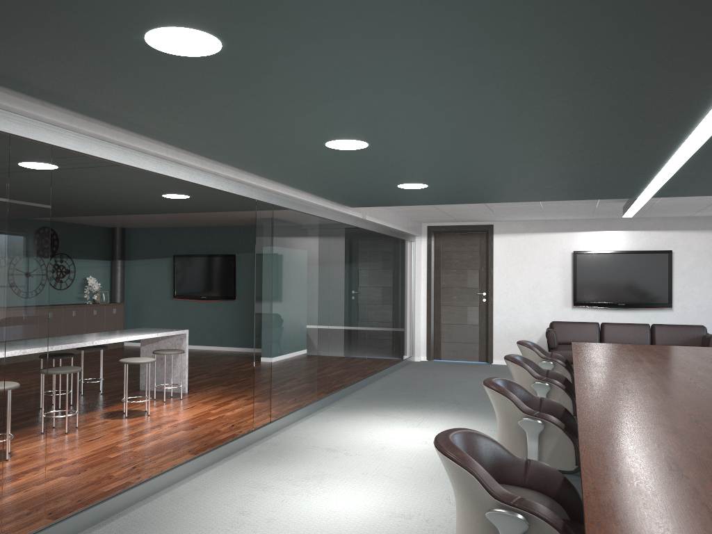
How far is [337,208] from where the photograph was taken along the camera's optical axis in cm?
625

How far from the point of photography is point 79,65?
7.39ft

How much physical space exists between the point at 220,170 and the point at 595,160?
2450 millimetres

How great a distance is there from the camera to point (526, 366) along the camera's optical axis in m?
3.95

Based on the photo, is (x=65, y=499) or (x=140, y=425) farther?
(x=140, y=425)

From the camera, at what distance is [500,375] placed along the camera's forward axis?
828 cm

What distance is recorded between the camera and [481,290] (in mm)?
9585

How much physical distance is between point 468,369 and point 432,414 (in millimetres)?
3139

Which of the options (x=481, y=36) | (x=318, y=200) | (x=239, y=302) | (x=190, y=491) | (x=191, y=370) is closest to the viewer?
(x=481, y=36)

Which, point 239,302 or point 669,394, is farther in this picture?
point 239,302

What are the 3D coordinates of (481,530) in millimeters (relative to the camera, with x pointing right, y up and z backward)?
(361, -760, -1776)

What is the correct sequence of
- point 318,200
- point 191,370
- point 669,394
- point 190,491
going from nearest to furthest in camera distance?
point 669,394, point 190,491, point 318,200, point 191,370

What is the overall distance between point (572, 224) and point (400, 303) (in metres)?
2.81

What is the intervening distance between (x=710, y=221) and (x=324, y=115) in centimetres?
758

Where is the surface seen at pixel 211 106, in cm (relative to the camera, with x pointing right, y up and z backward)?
(-65, 72, -278)

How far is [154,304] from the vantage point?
11477 millimetres

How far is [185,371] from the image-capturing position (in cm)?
681

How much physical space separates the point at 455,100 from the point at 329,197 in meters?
3.15

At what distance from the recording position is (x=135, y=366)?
29.0ft

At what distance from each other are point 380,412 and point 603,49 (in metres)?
4.42

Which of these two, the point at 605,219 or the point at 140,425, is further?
the point at 605,219

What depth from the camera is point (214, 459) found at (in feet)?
13.8

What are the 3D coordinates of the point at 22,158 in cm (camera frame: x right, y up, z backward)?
(-149, 49, -276)
